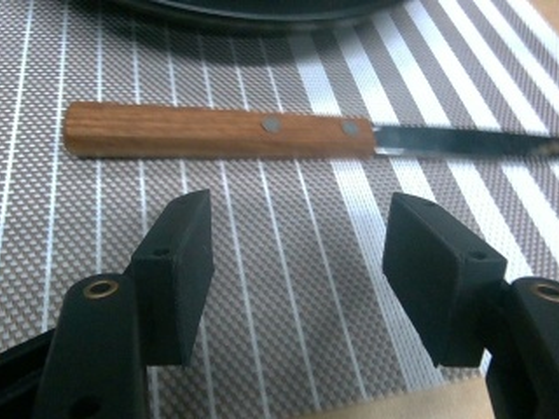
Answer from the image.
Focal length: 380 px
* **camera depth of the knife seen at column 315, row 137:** 0.126 m
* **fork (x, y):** fork not found
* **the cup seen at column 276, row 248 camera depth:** not visible
